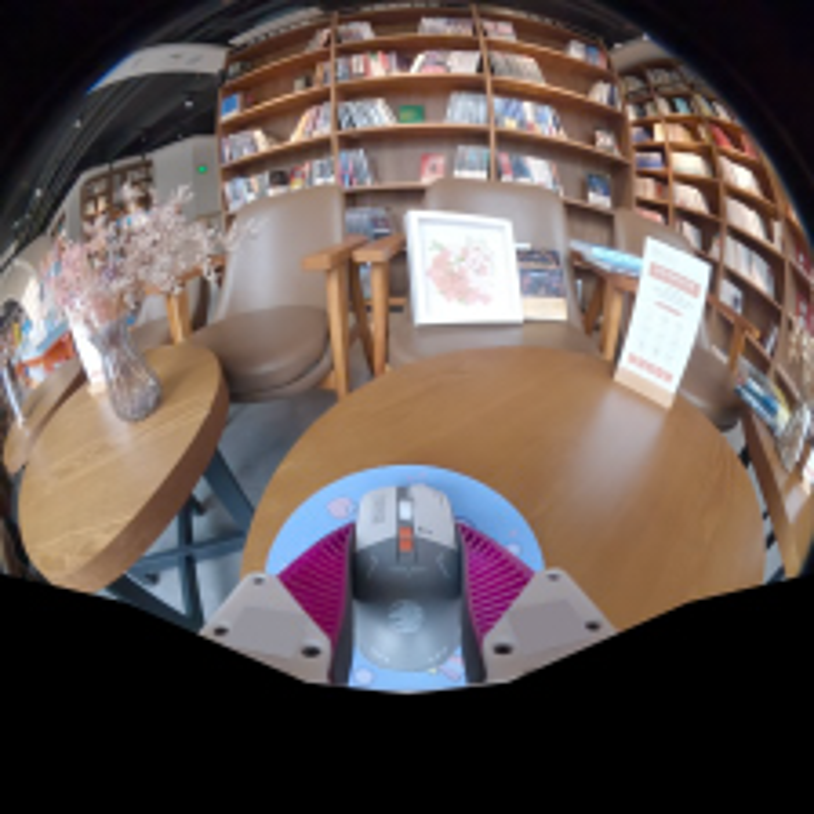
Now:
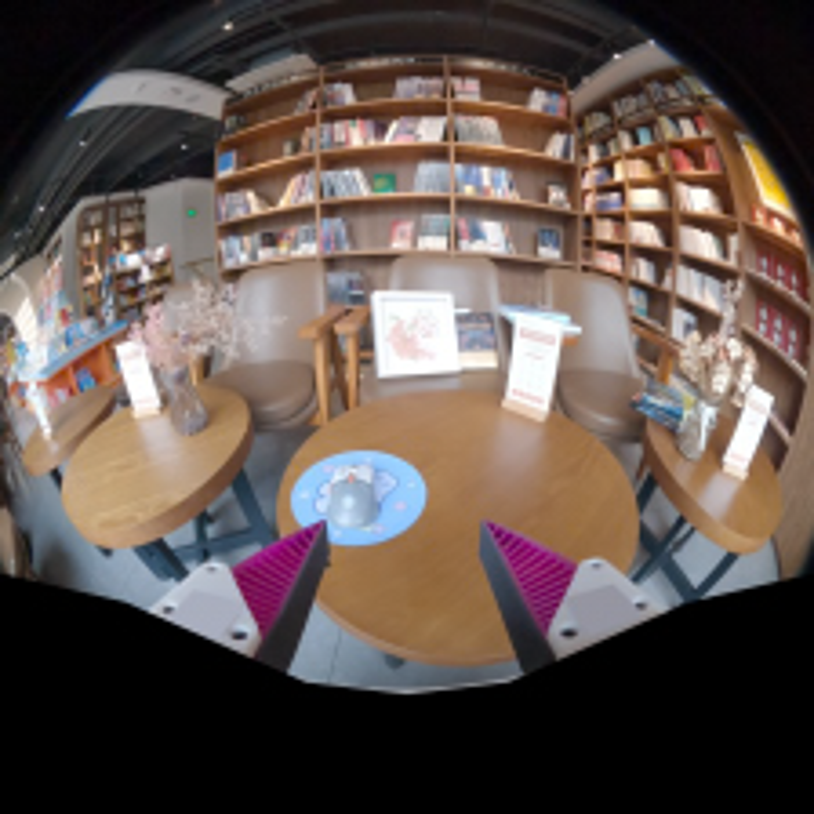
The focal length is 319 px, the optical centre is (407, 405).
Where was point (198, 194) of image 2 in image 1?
[208, 150]
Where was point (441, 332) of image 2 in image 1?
[498, 269]
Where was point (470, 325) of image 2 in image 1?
[532, 263]
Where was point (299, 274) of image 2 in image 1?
[311, 201]
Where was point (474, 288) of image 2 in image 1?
[533, 220]
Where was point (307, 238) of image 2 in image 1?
[322, 172]
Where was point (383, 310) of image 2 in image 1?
[422, 235]
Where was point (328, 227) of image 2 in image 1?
[347, 160]
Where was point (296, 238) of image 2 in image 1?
[310, 173]
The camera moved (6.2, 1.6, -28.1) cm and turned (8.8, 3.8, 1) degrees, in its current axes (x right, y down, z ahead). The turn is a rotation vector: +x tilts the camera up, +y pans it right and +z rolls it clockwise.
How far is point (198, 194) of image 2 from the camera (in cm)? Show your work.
In image 1: (208, 150)
Lens distortion: too large to triangulate
Depth by eye ≈ 403.1 cm
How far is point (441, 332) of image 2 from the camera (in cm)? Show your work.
In image 1: (498, 269)
Lens distortion: too large to triangulate
Depth by eye ≈ 109.3 cm
